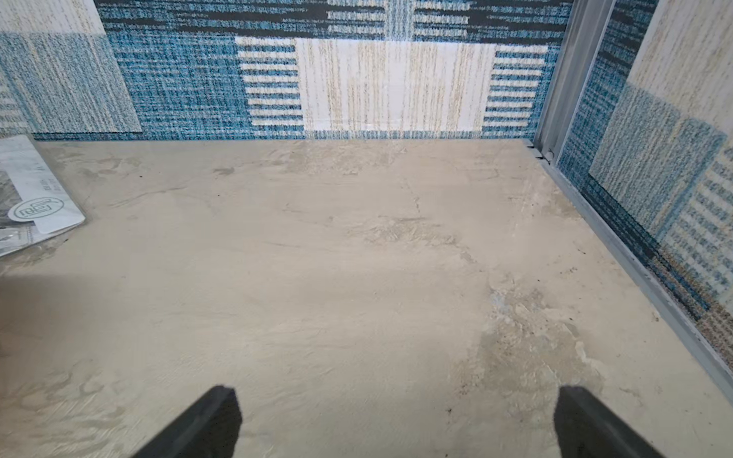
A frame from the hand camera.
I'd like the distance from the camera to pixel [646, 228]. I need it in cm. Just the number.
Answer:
32.9
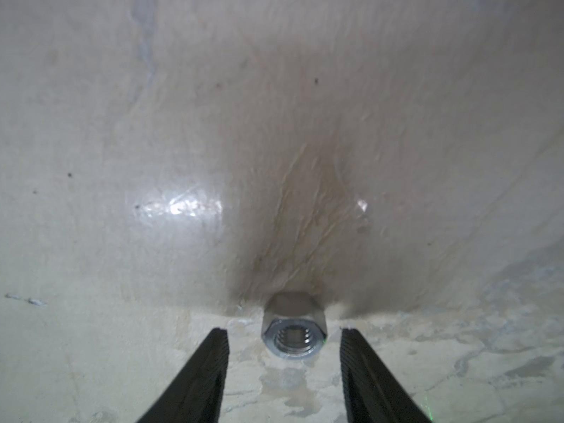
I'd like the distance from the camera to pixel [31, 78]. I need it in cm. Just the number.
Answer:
6.8
